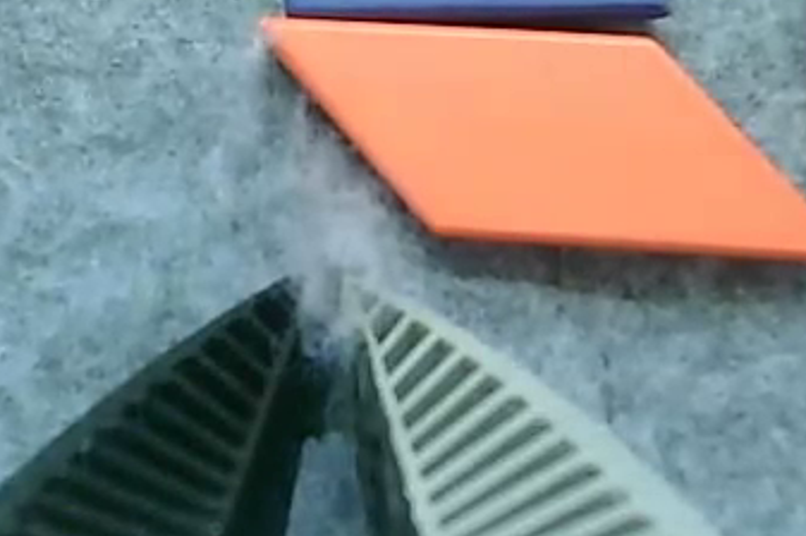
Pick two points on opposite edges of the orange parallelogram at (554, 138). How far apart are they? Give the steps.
True span ≈ 2.5 cm
Edges: (548, 246), (561, 31)
Span in the image = sqrt((561 - 548)^2 + (246 - 31)^2) = 215 px
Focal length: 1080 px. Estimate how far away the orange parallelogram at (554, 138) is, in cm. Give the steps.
Depth = focal length * true span / span in the image = 1080 * 2.5 / 215 = 12.6 cm
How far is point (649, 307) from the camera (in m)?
0.13
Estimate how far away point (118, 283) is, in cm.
13.5
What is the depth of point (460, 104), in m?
0.13
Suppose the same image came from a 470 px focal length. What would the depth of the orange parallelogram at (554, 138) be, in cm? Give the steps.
Depth = focal length * true span / span in the image = 470 * 2.5 / 215 = 5.5 cm
